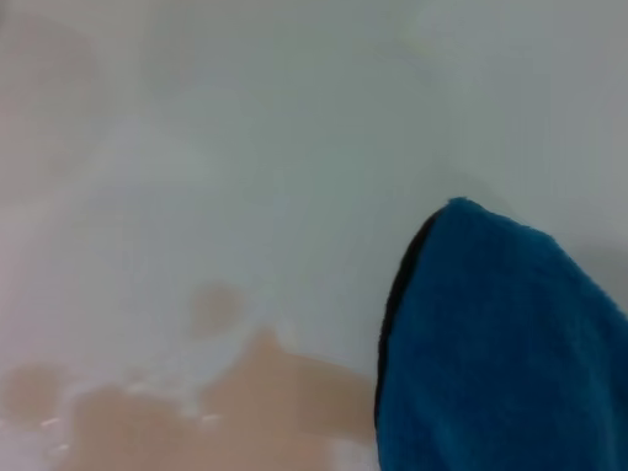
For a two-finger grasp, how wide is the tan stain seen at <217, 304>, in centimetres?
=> ~1.5 cm.
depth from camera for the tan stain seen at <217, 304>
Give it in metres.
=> ~0.234 m.
